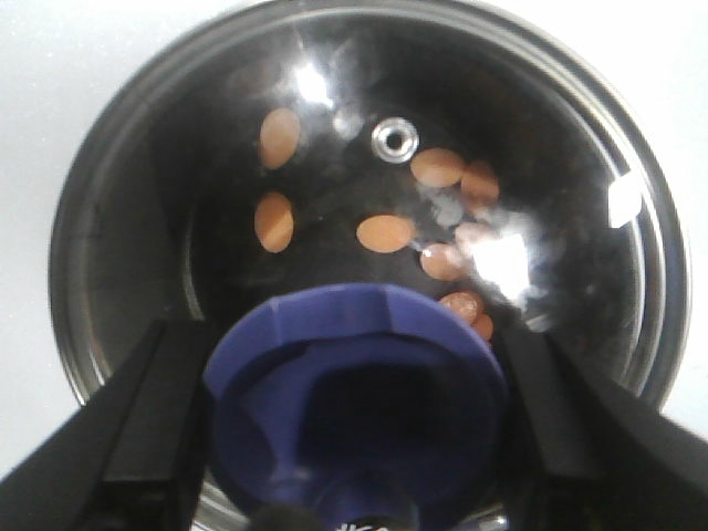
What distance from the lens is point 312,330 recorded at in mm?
91

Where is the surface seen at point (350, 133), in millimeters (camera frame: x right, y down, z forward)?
(-2, -47, 237)

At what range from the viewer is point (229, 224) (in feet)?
0.793

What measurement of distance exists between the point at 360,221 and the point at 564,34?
12.2cm

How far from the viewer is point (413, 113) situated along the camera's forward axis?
236 millimetres

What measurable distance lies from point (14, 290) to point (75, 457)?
211 millimetres

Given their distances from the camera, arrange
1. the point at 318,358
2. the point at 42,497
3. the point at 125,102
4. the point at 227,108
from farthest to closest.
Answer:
the point at 227,108, the point at 125,102, the point at 318,358, the point at 42,497

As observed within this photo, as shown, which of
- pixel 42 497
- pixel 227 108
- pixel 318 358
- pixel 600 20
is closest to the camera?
pixel 42 497

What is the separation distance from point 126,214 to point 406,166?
0.117 meters

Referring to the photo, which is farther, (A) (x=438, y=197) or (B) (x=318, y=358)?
(A) (x=438, y=197)

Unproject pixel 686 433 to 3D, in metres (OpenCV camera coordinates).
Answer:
(0.047, 0.027, 0.077)

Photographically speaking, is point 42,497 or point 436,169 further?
point 436,169

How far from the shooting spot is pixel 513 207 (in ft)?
0.768

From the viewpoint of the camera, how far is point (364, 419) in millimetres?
95

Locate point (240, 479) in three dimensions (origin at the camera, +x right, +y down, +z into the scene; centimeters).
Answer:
(-2.0, 4.2, 9.7)

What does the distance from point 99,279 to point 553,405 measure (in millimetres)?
142

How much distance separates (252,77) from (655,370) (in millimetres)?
170

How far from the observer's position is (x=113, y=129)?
0.548 ft

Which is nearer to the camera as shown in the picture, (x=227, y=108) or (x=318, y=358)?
(x=318, y=358)

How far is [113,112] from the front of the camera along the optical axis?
16.7cm

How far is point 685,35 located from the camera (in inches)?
9.60

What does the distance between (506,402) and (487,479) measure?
0.015 meters

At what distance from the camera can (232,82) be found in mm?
204
